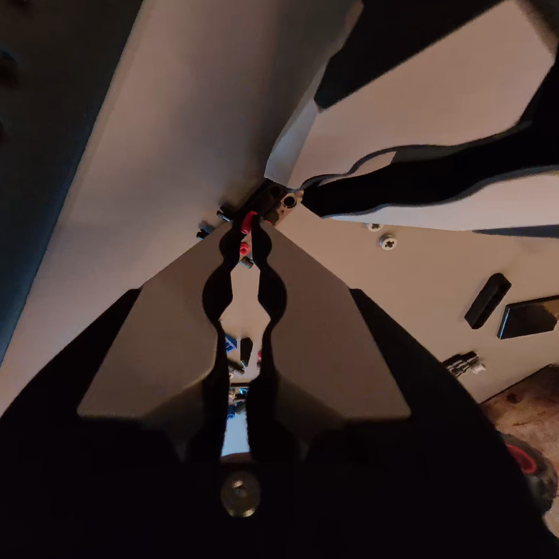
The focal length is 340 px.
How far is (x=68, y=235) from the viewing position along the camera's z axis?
15.6cm

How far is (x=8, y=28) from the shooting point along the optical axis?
3.39 inches

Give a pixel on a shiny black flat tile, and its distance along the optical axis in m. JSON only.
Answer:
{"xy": [532, 322], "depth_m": 0.236}

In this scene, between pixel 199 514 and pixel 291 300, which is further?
pixel 291 300

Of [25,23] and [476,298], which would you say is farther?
[476,298]

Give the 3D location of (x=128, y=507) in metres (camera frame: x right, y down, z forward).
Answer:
(-0.021, 0.031, 0.048)

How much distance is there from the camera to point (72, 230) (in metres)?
0.155

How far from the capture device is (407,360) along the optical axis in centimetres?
7.9

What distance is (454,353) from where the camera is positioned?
0.850ft

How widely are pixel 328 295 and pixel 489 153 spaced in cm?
5.2

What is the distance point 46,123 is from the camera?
0.108m

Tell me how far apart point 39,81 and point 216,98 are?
0.059 metres

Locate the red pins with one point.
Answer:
[248,222]

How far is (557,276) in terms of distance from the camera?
21.3 cm

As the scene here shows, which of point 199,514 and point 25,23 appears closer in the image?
point 199,514

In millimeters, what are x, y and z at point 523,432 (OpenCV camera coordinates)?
(173, 108, 277)

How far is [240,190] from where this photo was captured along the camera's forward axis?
15.1 centimetres

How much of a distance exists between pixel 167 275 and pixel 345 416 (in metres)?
0.059
